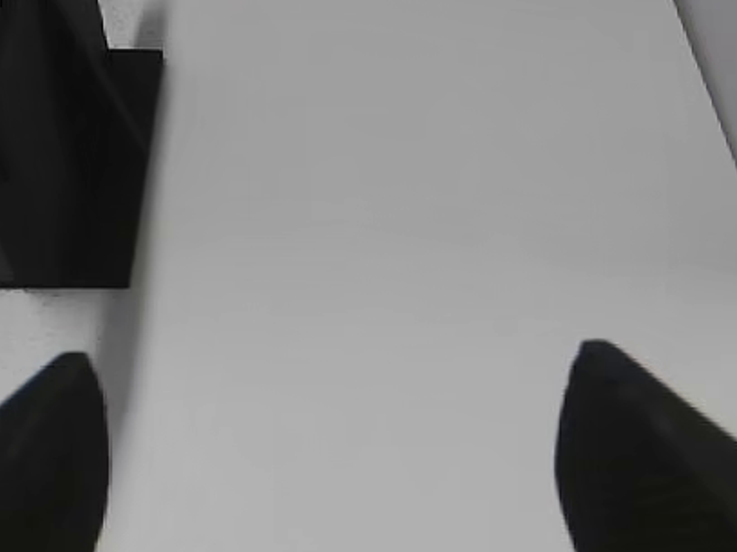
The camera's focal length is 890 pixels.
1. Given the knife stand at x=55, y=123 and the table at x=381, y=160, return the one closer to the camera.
knife stand
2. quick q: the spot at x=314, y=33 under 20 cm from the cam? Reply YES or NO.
NO
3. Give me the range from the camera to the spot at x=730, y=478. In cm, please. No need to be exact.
9
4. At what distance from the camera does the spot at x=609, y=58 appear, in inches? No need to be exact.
20
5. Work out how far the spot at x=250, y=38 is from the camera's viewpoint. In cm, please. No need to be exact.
51
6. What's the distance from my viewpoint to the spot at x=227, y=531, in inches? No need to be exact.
14
